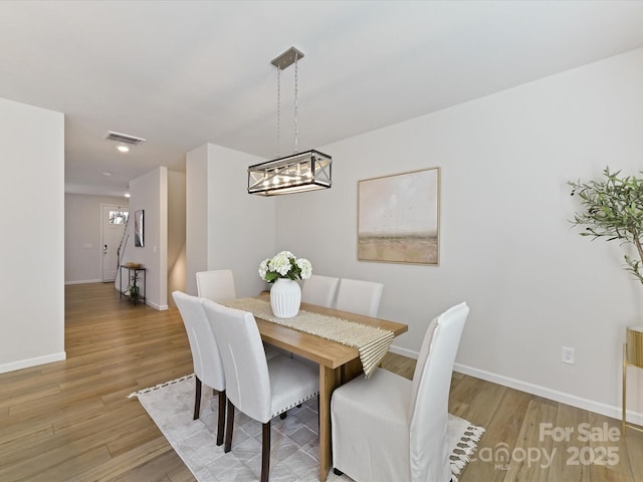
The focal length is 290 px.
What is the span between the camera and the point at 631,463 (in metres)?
1.68

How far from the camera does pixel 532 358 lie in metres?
2.44

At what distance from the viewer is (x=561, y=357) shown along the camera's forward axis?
2.31 meters

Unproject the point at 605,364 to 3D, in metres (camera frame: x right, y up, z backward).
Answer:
(2.11, -0.91, -2.14)

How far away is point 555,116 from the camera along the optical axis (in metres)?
2.33

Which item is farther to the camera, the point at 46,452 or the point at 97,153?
the point at 97,153

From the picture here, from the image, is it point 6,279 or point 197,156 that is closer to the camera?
point 6,279

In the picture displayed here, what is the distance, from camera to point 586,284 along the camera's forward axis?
221 cm

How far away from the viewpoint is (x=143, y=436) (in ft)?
6.23

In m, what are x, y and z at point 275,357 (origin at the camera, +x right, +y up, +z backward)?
(-0.33, -0.84, -2.08)

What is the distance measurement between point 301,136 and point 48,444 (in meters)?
3.57

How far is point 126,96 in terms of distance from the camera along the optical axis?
107 inches

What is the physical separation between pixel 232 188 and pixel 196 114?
130cm

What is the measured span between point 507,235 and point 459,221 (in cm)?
43

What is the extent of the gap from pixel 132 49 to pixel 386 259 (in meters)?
2.93

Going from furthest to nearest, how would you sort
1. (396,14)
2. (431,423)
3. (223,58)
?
(223,58)
(396,14)
(431,423)

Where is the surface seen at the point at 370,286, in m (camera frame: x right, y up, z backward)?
(0.41, -0.39, -2.43)

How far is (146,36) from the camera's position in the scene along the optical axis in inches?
75.0

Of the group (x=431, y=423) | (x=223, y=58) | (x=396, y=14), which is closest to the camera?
(x=431, y=423)

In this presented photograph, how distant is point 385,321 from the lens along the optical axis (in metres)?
2.11

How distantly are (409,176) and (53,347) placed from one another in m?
4.22

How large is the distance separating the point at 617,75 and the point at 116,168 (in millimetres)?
6792

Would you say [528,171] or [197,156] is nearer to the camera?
[528,171]
